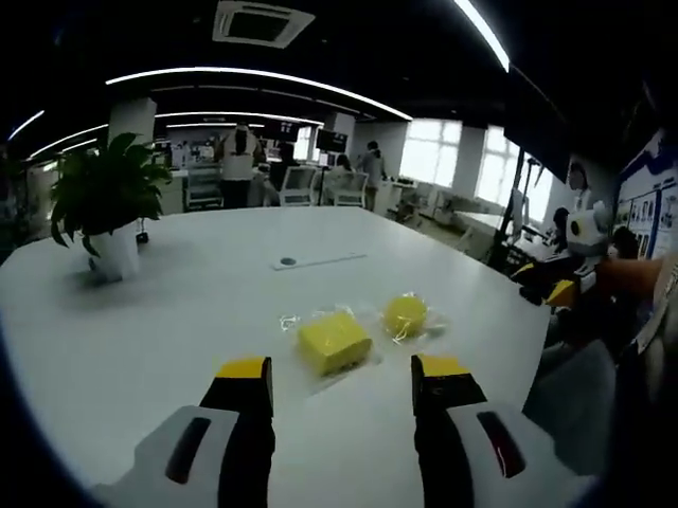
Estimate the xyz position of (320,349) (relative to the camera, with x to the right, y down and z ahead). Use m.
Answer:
(-0.030, 0.127, 0.278)

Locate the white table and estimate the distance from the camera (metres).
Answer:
[159,318], 0.293 metres

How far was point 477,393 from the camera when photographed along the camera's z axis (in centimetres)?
6.0

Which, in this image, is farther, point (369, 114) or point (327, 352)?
point (369, 114)

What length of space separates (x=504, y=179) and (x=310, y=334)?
5161 mm

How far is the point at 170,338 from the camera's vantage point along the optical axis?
26.5cm

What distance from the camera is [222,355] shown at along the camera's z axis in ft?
0.900

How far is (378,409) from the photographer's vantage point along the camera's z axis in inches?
9.41

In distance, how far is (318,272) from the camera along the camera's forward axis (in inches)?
21.96

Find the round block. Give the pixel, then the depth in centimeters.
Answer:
(405, 314), 38.2 centimeters

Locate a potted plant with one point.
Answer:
[106,212]

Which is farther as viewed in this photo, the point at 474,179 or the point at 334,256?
the point at 474,179

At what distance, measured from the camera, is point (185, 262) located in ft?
1.575

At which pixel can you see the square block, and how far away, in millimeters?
(334, 341), 297 millimeters

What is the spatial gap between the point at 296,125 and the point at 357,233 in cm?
309.3

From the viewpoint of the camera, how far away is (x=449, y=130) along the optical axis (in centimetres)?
443.1

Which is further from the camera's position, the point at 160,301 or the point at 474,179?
the point at 474,179

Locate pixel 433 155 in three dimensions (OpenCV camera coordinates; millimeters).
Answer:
(2271, -2486, 4893)

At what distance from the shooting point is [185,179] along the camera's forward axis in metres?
2.248

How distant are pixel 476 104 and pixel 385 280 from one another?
15.255 ft

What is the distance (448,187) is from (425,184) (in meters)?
0.580
